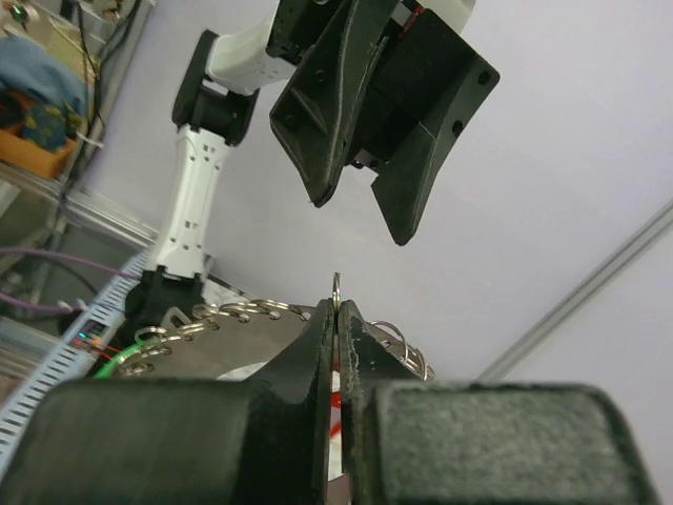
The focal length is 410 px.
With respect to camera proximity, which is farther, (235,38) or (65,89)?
(65,89)

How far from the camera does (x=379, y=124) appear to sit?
0.845 ft

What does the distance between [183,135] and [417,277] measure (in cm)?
56.8

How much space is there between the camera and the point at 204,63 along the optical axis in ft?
1.68

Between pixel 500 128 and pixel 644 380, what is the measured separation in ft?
1.71

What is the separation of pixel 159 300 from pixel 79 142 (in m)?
0.42

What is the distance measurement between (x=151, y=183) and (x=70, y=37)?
21.86 inches

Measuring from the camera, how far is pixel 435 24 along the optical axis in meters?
0.23

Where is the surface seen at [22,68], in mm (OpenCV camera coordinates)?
(-636, -377, 815)

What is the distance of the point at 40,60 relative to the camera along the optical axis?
0.85 meters

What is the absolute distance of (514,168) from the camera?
0.79m

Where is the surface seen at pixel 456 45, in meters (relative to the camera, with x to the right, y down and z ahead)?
(0.067, -0.122, 0.235)

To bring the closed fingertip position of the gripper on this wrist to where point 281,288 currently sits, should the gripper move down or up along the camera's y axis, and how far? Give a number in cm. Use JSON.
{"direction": "down", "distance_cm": 5.1}

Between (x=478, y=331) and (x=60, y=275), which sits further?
(x=478, y=331)

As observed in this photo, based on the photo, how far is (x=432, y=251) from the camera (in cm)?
87.7

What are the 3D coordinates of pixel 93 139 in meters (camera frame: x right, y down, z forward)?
(-0.441, -0.211, 0.728)

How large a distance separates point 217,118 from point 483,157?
0.50m

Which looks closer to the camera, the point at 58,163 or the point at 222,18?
the point at 222,18

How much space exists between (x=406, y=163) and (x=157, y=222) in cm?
71.1

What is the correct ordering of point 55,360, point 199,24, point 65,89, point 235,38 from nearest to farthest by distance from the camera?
point 235,38, point 55,360, point 199,24, point 65,89

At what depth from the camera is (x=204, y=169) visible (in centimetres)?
53.6

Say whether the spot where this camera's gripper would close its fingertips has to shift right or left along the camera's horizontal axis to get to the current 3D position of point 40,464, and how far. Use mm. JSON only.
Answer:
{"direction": "left", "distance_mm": 22}

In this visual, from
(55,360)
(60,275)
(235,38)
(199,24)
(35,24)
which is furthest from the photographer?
(35,24)

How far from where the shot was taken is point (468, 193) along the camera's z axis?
815mm

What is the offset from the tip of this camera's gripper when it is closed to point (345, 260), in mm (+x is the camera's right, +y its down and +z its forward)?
(12, -12, 733)

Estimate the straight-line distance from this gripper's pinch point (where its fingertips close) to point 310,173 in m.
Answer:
0.08

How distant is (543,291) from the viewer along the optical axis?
931 mm
